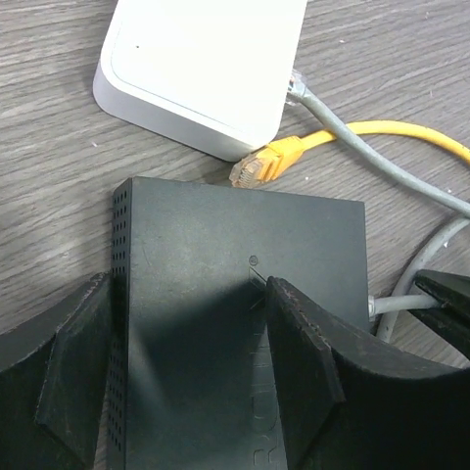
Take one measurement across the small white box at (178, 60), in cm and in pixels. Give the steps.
Actual span ≈ 7.0 cm
Edges: (104, 43), (287, 85)
Span in pixels = √((287 − 104)² + (85 − 43)²) = 188 px
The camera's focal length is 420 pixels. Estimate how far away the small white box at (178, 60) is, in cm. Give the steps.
Distance = focal length × actual span / span in pixels = 420 × 7.0 / 188 = 15.6 cm
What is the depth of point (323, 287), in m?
0.16
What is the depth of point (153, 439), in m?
0.13
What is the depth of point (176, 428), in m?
0.14
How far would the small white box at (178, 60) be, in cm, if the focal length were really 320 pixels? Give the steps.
Distance = focal length × actual span / span in pixels = 320 × 7.0 / 188 = 11.9 cm
